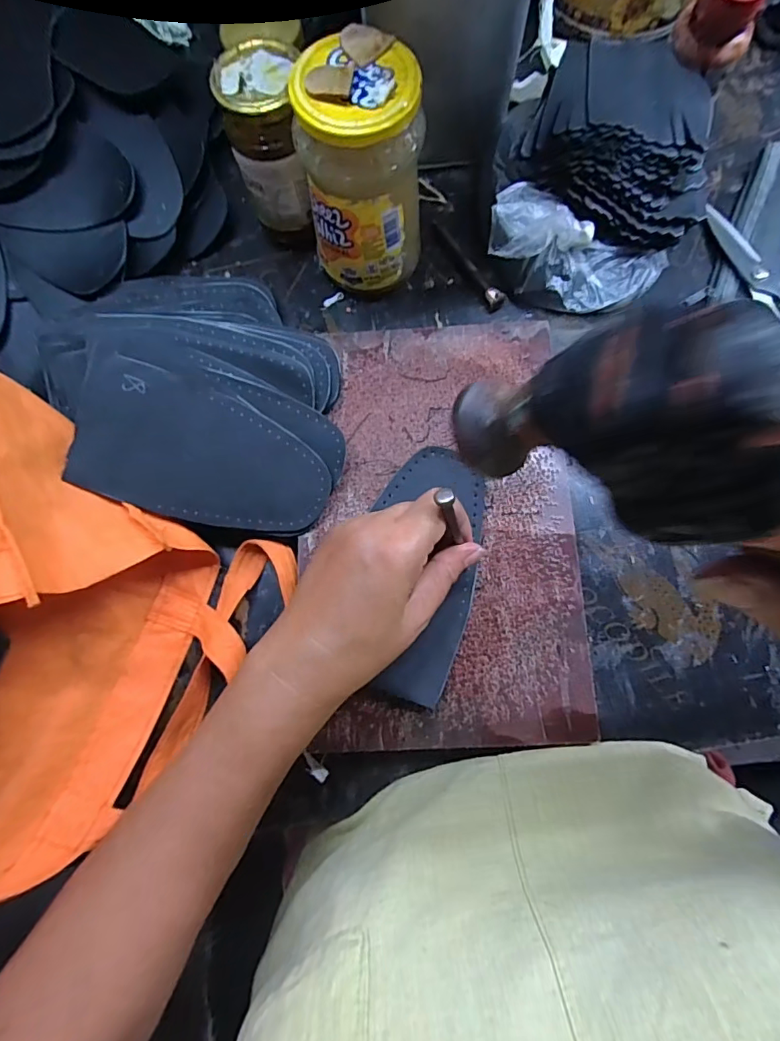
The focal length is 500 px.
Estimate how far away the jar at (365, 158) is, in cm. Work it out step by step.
Endpoints: (351, 26), (370, 293)
Actual size ~ 17.9 cm
Apparent size = sqrt((370 - 351)**2 + (293 - 26)**2) = 268 px
Distance from the camera = focal length * actual size / apparent size = 500 * 17.9 / 268 = 33.4 cm
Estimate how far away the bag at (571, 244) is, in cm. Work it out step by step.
Endpoints: (492, 206), (653, 285)
Actual size ~ 13.0 cm
Apparent size = sqrt((653 - 492)**2 + (285 - 206)**2) = 179 px
Distance from the camera = focal length * actual size / apparent size = 500 * 13.0 / 179 = 36.3 cm
